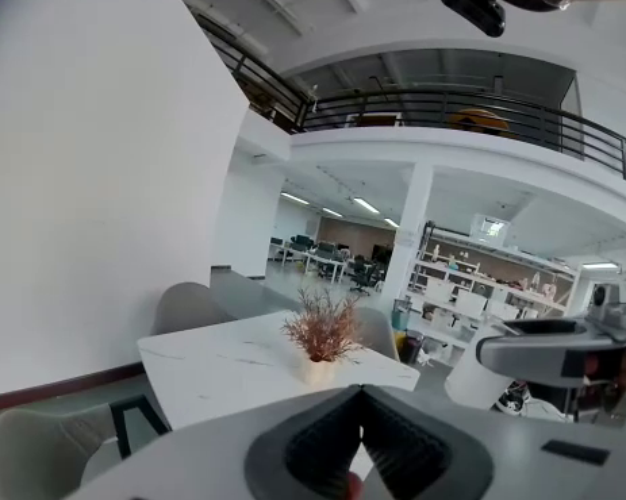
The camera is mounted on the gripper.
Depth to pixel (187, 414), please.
321 mm
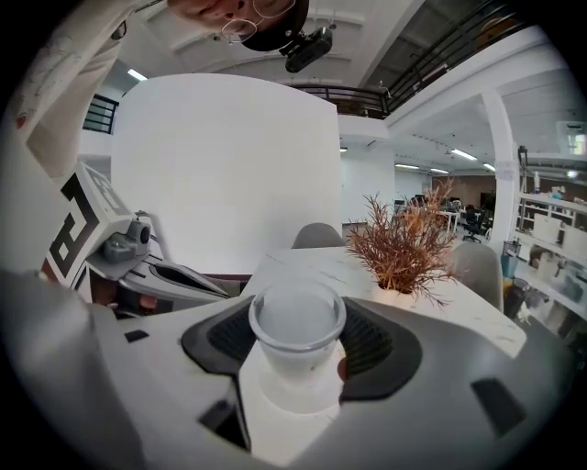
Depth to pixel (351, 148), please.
3738 mm
